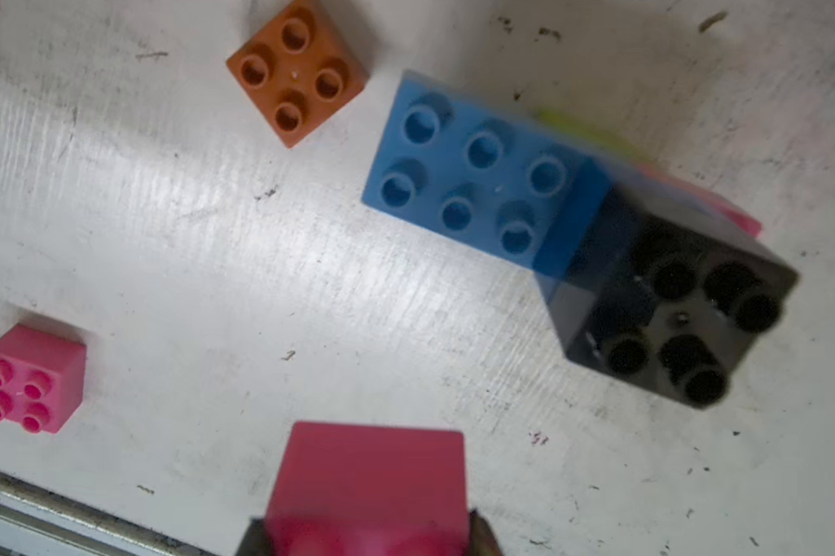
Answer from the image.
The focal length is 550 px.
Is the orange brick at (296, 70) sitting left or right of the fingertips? left
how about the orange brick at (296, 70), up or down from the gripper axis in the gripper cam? up
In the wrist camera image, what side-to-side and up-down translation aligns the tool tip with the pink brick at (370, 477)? 0.1 centimeters left and 1.4 centimeters up
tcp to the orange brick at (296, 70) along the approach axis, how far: about 11.0 centimeters
